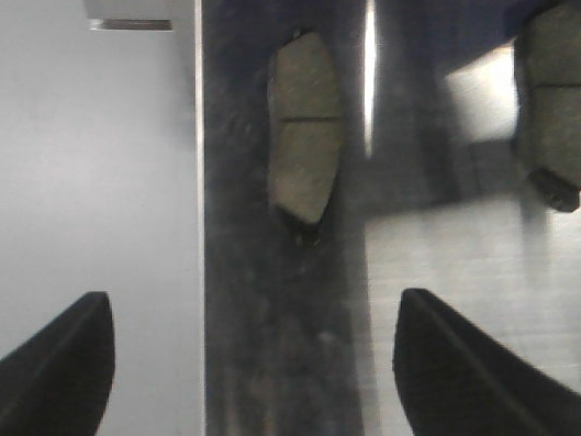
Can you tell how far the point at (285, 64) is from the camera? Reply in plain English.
Around 27.8 cm.

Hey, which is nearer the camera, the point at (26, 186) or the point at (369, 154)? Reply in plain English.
The point at (369, 154) sits closer.

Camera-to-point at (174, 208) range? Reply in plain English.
Close to 98.9 cm.

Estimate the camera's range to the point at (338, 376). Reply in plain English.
25.7 cm.

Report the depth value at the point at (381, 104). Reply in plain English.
The depth is 28.2 cm.

